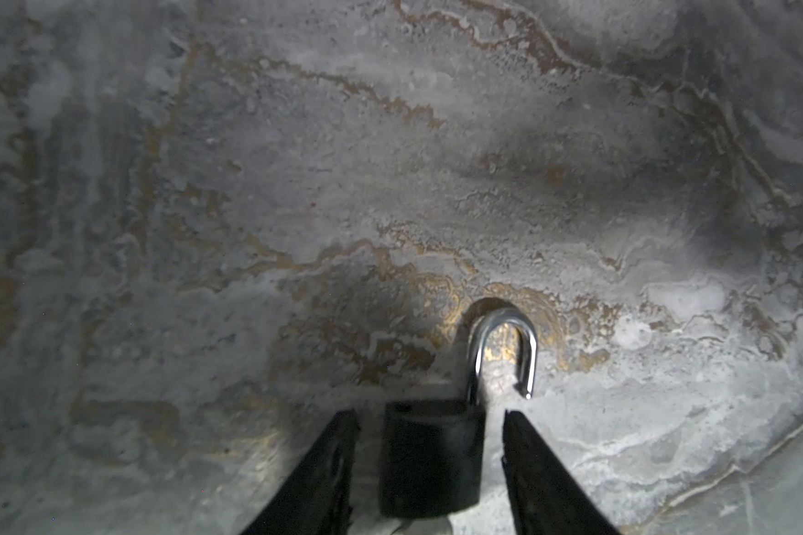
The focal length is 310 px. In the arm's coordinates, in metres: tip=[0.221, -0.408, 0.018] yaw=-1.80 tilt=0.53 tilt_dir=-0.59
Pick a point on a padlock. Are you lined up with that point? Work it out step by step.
Padlock: pixel (433, 431)
Going straight down, the gripper lands at: (428, 434)
Error right in the image ≈ 0.001 m
Error up in the image ≈ 0.002 m
Image right, in the arm's axes = (cos(yaw), sin(yaw)) = (cos(-1.80), sin(-1.80)) = (-0.227, -0.974)
Image up, in the arm's axes = (-sin(yaw), cos(yaw)) = (0.974, -0.227)
Move = error right × image right + error up × image up = 0.001 × (-0.227, -0.974) + 0.002 × (0.974, -0.227) = (0.002, -0.001) m
Target = tip + move = (0.221, -0.408) + (0.002, -0.001) = (0.223, -0.409) m
Distance to move = √(0.002² + (-0.001)²) = 0.002 m
Lined up (within 0.02 m)? 0.002 < 0.02, so yes
